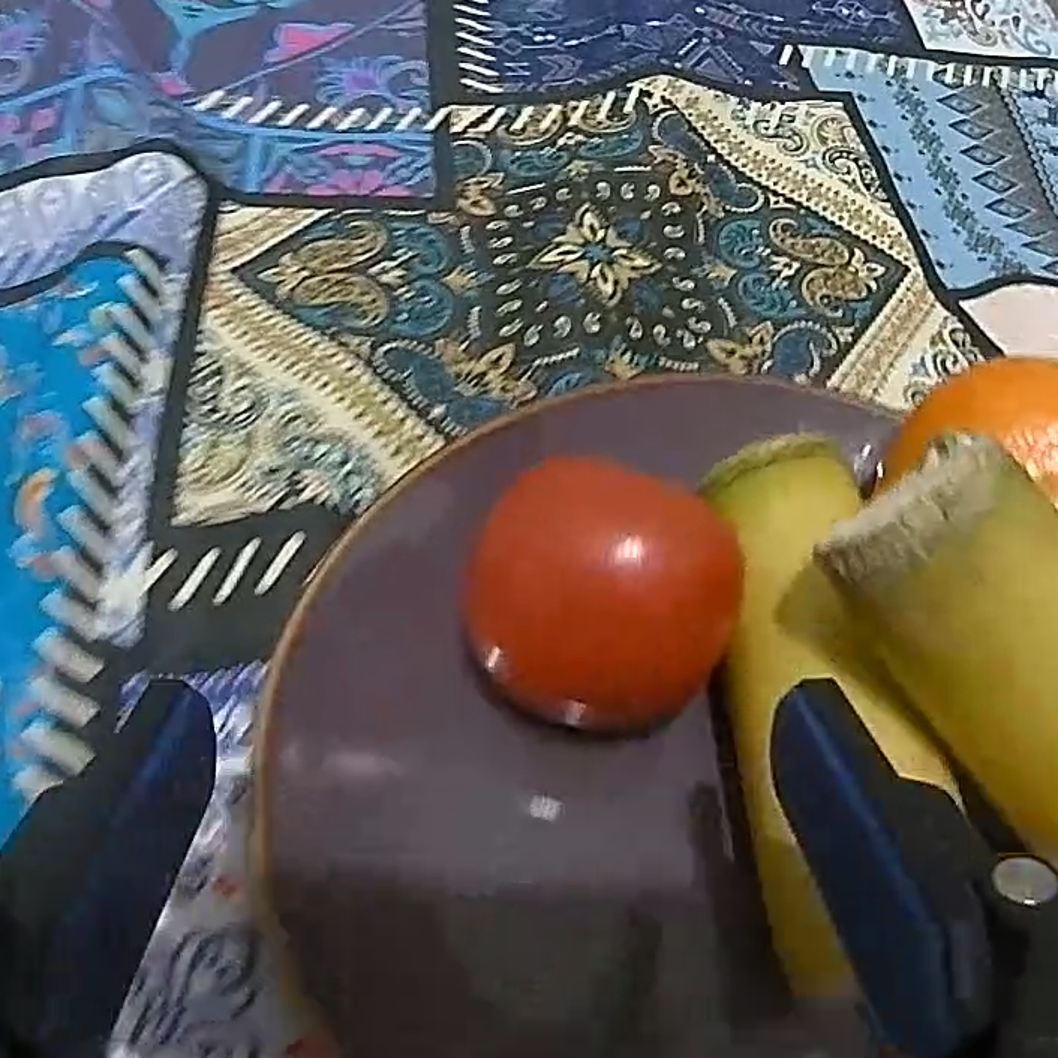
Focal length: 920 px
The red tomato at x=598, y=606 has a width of 5 cm.
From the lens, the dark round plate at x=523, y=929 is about 14 cm away.
